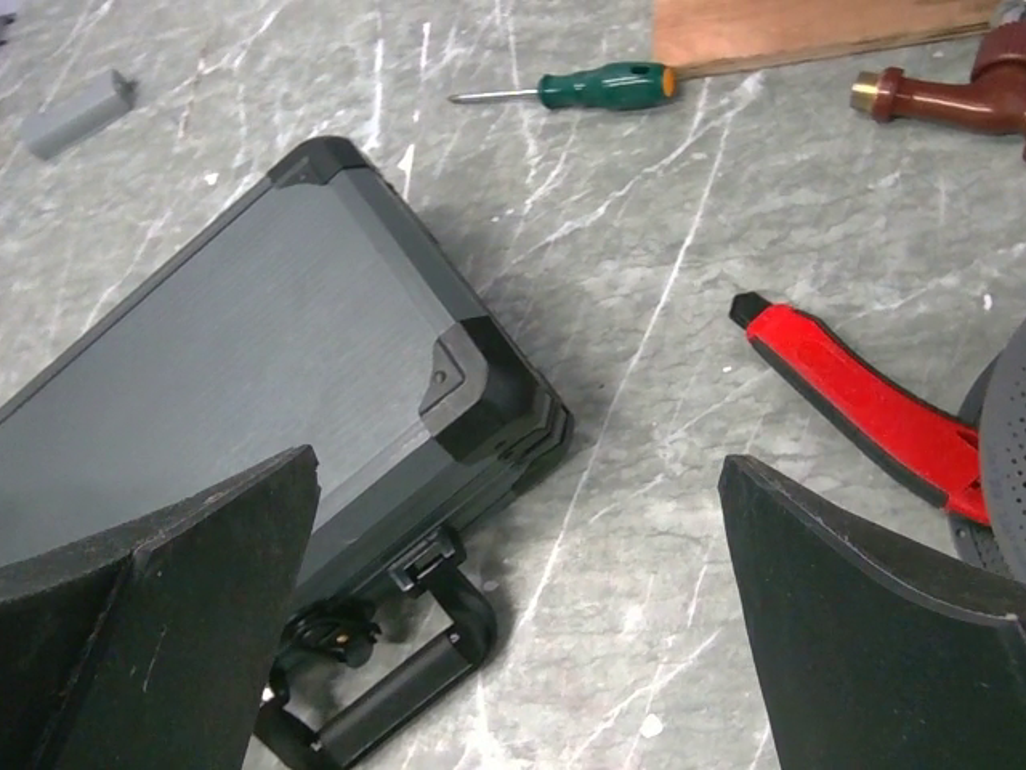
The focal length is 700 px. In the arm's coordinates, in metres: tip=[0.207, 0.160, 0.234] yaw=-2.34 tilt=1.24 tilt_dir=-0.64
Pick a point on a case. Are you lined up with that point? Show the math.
Case: at (310, 332)
Where the gripper would land, going straight down: (688, 564)
Gap right in the image ≈ -0.157 m
Gap up in the image ≈ 0.104 m
Image right, in the arm's axes = (cos(yaw), sin(yaw)) = (cos(-2.34), sin(-2.34)) = (-0.696, -0.718)
Image up, in the arm's axes = (-sin(yaw), cos(yaw)) = (0.718, -0.696)
Move = gap right × image right + gap up × image up = -0.157 × (-0.696, -0.718) + 0.104 × (0.718, -0.696) = (0.184, 0.040) m
Target = tip + move = (0.207, 0.160) + (0.184, 0.040) = (0.391, 0.200) m
Distance to move = √(0.184² + 0.040²) = 0.188 m
Lined up (within 0.02 m)? 0.188 ≥ 0.02, so no
